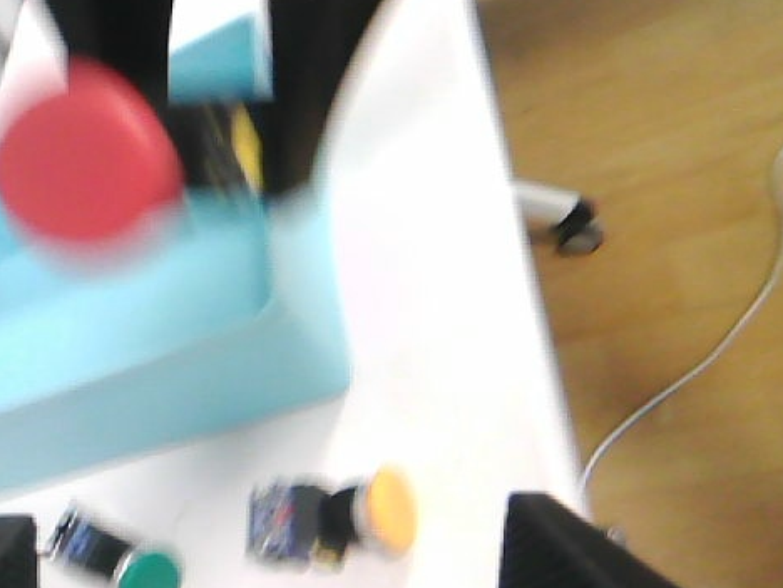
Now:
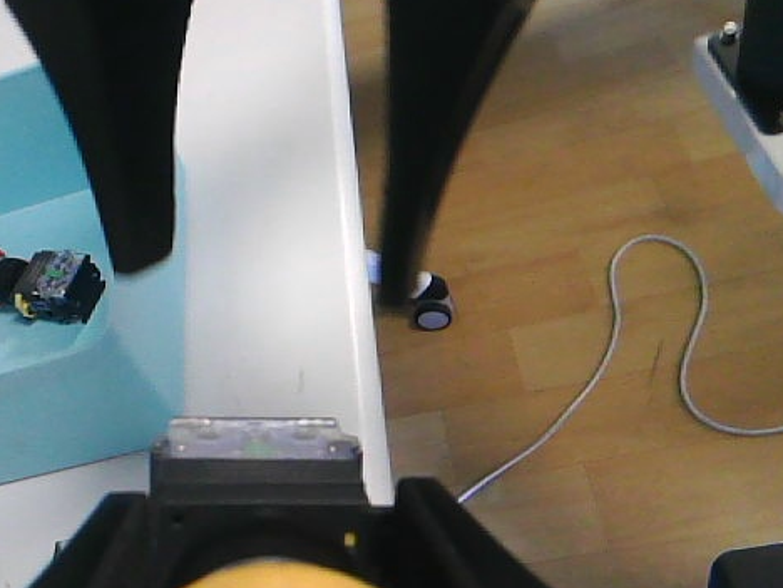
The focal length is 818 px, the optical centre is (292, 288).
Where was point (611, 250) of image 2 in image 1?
[774, 149]
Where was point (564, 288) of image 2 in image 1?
[724, 195]
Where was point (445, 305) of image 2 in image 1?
[593, 227]
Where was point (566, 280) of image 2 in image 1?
[725, 186]
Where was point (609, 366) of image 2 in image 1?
[782, 272]
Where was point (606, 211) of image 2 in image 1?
[765, 106]
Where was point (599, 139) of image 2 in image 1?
[750, 29]
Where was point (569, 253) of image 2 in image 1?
[726, 157]
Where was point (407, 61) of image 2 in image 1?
moved
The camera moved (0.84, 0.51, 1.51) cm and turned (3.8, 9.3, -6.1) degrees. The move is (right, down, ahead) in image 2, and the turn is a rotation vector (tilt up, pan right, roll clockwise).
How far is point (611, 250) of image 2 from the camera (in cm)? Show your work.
In image 1: (774, 149)
Lens distortion: small
Corrected for the turn = (774, 149) rotated by (-3.8, -9.3, 6.1) degrees = (615, 254)
Parallax in x = 615 - 611 = 4 px, too small to triangulate
Estimated depth: about 128.1 cm
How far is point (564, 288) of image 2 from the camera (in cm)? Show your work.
In image 1: (724, 195)
Lens distortion: small
Corrected for the turn = (724, 195) rotated by (-3.8, -9.3, 6.1) degrees = (569, 290)
Parallax in x = 569 - 564 = 5 px, too small to triangulate
Estimated depth: about 126.3 cm
